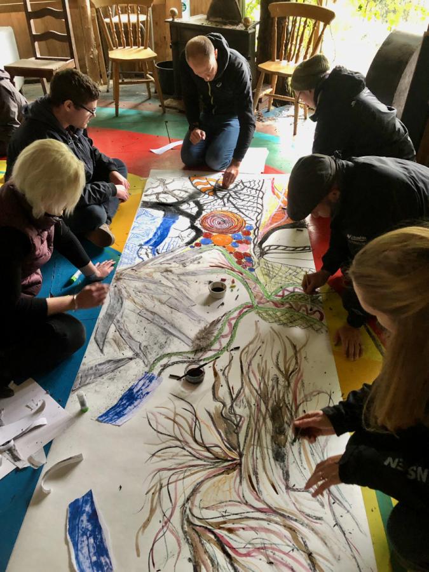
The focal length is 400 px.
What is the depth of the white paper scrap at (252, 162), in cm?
313.1
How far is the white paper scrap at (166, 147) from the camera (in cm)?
346.9
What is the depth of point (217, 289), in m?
1.958
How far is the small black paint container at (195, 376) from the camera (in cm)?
158.4
